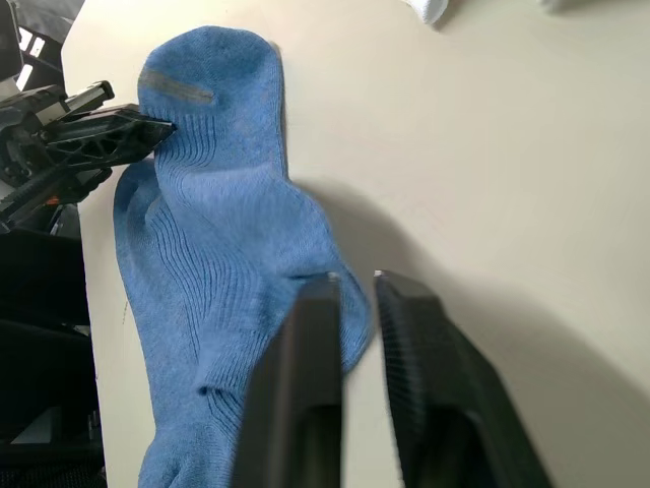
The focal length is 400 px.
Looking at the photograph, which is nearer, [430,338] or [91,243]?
[430,338]

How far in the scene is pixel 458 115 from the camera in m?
0.13

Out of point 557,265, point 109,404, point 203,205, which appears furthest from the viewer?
point 109,404

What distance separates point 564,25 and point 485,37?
2.4 centimetres

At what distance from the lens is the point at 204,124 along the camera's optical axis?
0.21m

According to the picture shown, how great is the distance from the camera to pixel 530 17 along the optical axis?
121mm

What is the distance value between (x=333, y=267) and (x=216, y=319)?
6.5cm

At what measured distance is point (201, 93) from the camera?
0.21 metres

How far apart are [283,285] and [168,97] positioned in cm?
12.9

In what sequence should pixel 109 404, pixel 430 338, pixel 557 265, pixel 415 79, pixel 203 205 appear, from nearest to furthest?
pixel 430 338 < pixel 557 265 < pixel 415 79 < pixel 203 205 < pixel 109 404

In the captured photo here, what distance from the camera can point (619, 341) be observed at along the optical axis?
0.09 metres

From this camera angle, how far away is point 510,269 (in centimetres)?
10.8

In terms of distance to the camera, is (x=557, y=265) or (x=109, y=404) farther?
(x=109, y=404)

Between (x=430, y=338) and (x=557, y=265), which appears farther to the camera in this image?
(x=557, y=265)

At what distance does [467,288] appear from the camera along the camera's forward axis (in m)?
0.11

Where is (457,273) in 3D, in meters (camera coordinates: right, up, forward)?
(0.039, -0.009, 0.117)

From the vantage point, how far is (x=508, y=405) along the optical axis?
2.46 inches

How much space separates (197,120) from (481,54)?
14.5 centimetres

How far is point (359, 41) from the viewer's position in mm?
169

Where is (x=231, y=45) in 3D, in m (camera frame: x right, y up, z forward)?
(-0.049, 0.104, 0.207)

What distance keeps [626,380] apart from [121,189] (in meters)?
0.27

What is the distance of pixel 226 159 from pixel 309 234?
85 mm

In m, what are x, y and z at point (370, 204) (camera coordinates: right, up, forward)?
(0.016, 0.014, 0.143)
